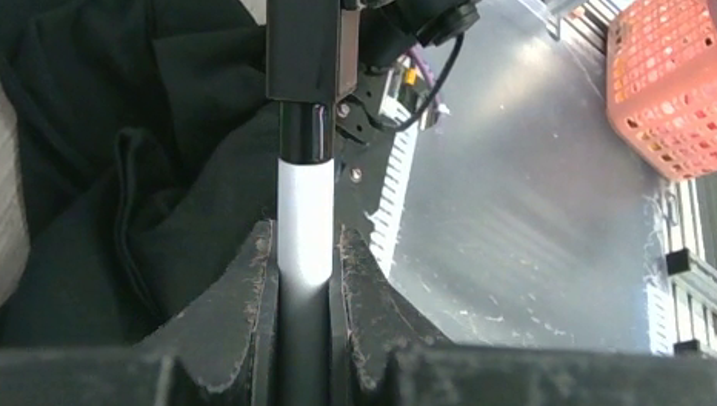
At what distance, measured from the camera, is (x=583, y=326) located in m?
0.651

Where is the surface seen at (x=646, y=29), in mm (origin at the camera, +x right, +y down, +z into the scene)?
(359, -217, 844)

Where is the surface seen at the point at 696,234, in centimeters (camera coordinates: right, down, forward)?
(42.4, 3.8, 87.3)

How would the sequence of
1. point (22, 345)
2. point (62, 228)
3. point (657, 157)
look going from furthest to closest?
point (657, 157), point (62, 228), point (22, 345)

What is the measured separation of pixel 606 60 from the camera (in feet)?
2.908

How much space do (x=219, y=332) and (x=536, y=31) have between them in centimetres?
80.0

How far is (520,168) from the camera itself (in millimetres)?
684

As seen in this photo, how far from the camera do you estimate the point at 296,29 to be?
93 millimetres

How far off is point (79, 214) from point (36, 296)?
2.12 inches

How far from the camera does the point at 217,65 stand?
0.422 m

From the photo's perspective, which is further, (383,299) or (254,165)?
(254,165)

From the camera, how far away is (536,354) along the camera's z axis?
3.5 cm

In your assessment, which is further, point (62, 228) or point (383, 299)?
point (62, 228)

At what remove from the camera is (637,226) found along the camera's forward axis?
30.98 inches

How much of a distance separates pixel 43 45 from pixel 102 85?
41 millimetres

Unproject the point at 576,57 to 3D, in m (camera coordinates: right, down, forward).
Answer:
(0.274, -0.185, 0.853)

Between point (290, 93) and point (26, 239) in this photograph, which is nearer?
point (290, 93)

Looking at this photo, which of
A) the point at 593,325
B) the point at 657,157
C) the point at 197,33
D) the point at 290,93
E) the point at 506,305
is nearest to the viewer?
the point at 290,93

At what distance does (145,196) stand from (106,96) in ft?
0.316

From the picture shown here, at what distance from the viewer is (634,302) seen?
0.723m

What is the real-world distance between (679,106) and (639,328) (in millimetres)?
250

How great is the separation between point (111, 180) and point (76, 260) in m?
0.051

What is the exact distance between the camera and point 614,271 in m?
0.720
